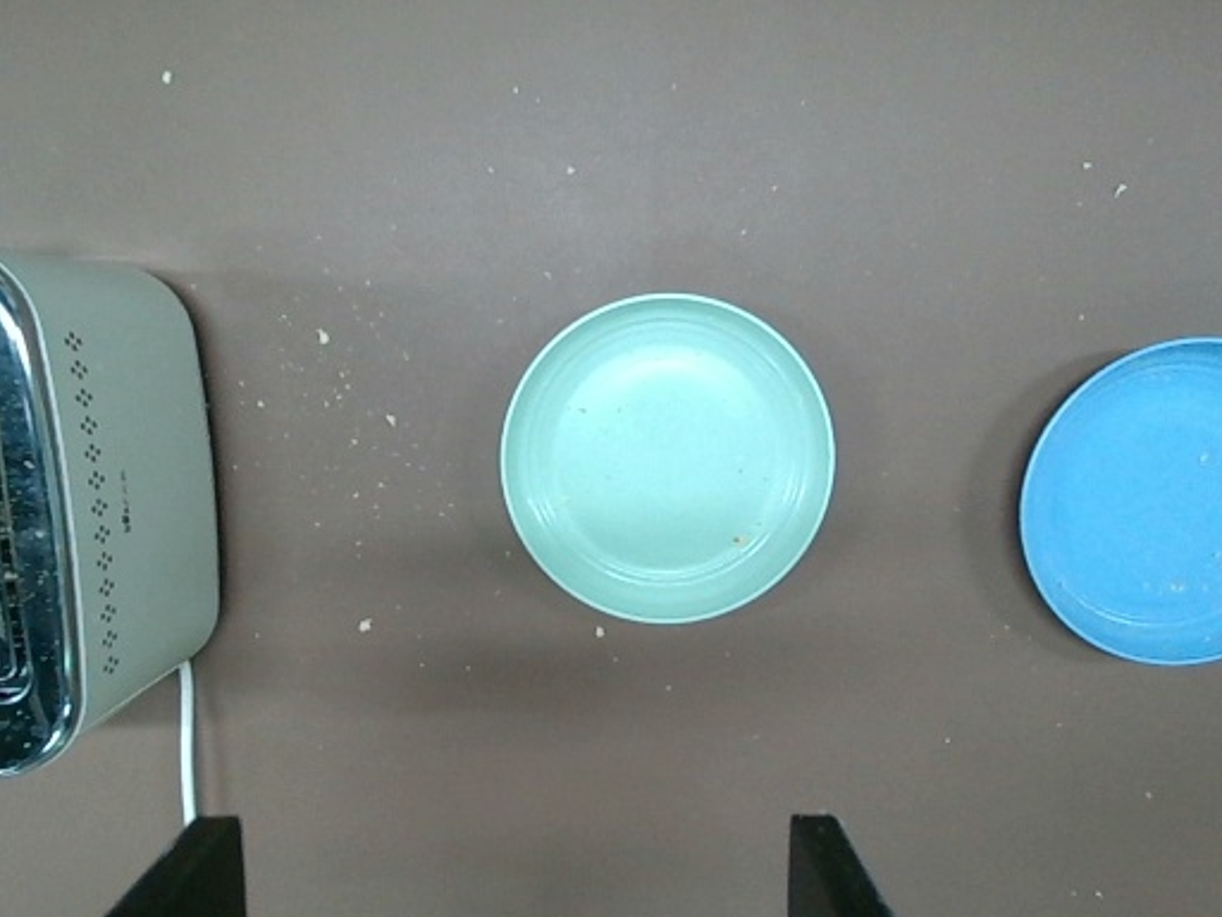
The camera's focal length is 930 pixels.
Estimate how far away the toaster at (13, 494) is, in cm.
42.6
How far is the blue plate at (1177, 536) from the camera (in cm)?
56.4
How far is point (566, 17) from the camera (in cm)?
53.8
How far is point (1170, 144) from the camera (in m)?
0.54
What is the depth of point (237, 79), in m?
0.55
